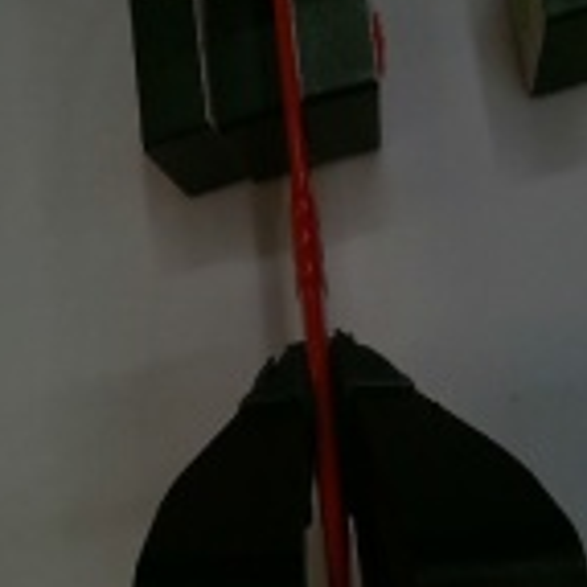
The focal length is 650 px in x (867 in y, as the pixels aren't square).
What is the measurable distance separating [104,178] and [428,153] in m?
0.12

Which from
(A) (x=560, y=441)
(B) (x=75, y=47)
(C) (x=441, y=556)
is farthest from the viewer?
(B) (x=75, y=47)

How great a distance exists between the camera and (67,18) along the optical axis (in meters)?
0.26

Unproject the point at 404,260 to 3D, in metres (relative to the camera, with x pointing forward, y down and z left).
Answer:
(0.215, -0.008, -0.037)

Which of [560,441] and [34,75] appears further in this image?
[34,75]

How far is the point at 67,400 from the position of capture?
0.769ft

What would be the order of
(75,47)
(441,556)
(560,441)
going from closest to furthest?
(441,556)
(560,441)
(75,47)

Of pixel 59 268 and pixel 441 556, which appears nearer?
pixel 441 556

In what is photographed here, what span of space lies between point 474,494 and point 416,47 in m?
0.17

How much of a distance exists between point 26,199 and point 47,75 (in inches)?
1.55

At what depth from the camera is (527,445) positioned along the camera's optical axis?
0.647 feet

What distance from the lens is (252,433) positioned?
0.10m

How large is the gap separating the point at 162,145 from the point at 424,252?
0.291 ft

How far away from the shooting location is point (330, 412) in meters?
0.12

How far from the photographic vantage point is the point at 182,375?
0.742 feet

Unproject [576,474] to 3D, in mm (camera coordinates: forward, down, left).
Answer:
(193, 41, -85)

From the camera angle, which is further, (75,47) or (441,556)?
(75,47)

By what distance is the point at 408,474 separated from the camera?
0.290ft

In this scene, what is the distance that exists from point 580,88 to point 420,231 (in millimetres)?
63

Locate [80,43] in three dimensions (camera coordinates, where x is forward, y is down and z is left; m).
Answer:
(0.260, -0.076, 0.086)

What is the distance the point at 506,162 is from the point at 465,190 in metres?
0.01

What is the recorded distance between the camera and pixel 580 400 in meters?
0.20

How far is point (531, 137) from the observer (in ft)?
0.70
